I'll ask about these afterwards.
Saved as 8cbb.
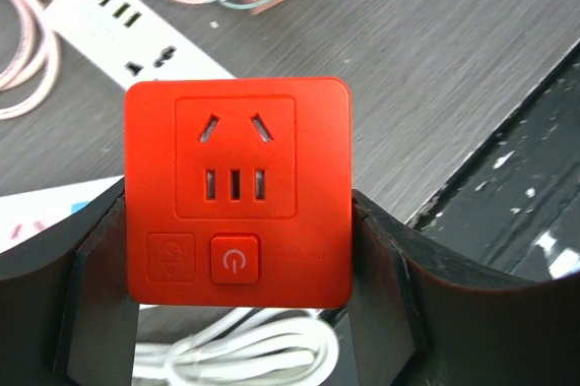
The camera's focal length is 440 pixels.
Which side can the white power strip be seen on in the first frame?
left
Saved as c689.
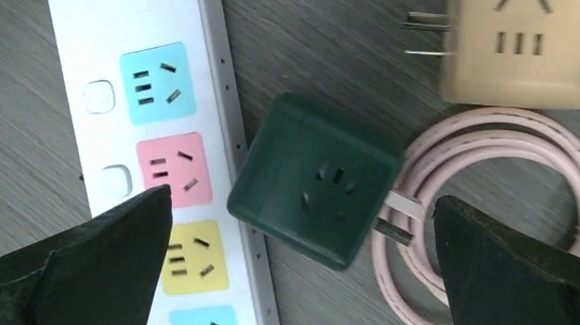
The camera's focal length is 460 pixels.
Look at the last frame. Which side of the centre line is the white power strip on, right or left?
left
